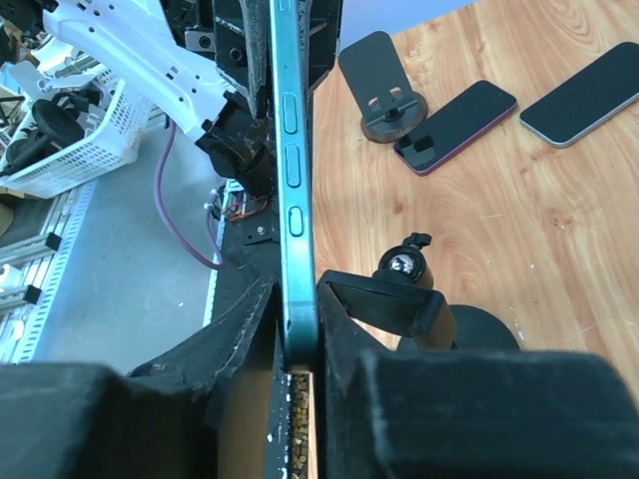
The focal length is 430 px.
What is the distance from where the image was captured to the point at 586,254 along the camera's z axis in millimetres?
400

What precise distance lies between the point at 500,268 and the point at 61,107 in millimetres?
844

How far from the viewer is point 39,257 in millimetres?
805

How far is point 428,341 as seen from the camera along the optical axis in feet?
0.661

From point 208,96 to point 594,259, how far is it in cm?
43.2

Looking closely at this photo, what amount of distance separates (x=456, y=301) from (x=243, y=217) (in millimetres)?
320

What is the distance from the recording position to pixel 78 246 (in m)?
0.770

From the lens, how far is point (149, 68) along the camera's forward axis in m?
0.457

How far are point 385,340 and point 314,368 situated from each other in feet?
1.145

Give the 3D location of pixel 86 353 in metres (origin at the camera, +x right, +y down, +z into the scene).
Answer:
(-0.341, 0.167, 0.616)

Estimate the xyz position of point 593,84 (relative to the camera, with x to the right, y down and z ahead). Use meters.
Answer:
(0.306, -0.173, 0.480)

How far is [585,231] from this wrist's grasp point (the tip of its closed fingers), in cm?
37.1

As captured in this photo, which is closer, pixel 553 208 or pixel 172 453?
pixel 172 453

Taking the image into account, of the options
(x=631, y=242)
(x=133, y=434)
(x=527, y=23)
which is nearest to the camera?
(x=133, y=434)

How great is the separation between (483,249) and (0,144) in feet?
9.989

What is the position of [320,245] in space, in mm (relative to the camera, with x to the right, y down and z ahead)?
(2, 8, 539)

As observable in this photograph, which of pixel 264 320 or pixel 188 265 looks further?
pixel 188 265

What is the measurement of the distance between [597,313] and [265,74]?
1.165ft

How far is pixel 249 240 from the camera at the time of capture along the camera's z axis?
0.582 metres

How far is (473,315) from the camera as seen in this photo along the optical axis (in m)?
0.403

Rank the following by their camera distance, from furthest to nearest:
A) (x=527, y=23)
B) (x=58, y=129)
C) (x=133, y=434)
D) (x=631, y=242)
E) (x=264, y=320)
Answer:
(x=58, y=129)
(x=527, y=23)
(x=631, y=242)
(x=264, y=320)
(x=133, y=434)

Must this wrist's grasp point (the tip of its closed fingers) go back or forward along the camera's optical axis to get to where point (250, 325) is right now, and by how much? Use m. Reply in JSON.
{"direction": "back", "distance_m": 0.050}

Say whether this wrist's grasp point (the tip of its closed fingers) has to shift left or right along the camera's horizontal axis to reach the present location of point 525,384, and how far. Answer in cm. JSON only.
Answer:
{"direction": "right", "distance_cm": 2.5}

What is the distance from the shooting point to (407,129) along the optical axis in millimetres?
564

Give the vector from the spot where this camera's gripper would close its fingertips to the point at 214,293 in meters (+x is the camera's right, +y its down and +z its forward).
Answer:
(-0.131, 0.055, 0.419)

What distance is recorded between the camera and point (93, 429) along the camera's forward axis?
1.26 inches
